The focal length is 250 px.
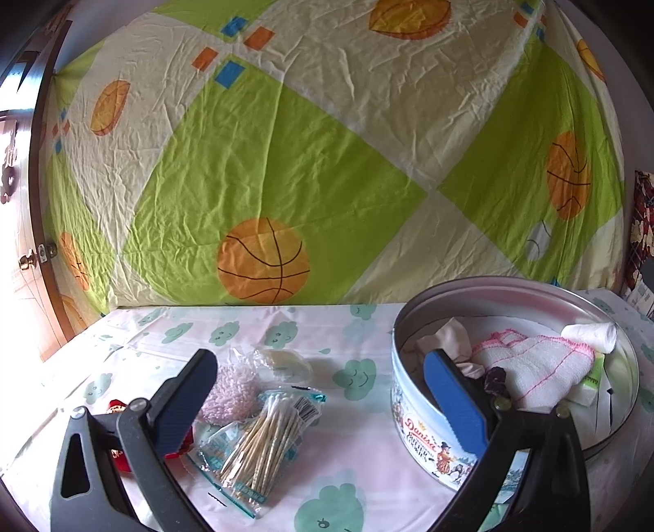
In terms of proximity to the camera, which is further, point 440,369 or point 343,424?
point 343,424

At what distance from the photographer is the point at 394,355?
0.177 metres

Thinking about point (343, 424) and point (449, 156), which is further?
point (449, 156)

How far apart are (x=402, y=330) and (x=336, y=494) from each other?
0.540 feet

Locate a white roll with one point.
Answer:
(589, 336)

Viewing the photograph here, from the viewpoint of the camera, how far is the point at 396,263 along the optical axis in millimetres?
360

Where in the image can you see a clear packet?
[282, 360]

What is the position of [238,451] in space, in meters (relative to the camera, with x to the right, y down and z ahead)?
(-0.062, 0.131, 0.151)

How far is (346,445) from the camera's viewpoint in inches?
6.61

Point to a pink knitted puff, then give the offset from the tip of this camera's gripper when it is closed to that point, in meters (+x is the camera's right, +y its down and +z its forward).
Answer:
(229,389), offset (-0.080, 0.063, 0.067)

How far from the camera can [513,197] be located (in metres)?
0.289

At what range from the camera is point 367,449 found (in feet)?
0.526

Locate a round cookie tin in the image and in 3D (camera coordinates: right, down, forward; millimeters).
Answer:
(429, 442), at (70, 103, 123)

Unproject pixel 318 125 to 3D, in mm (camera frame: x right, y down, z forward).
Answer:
(-1, -194, 272)

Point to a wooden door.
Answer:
(25, 254)

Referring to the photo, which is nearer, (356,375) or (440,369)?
(440,369)

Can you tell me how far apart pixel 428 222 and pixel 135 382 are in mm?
456

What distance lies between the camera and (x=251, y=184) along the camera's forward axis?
1.019 ft

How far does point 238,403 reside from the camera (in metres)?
0.184

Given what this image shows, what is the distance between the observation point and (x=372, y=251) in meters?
0.350

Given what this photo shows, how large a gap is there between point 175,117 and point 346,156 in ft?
0.894

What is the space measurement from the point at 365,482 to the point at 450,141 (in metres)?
0.376
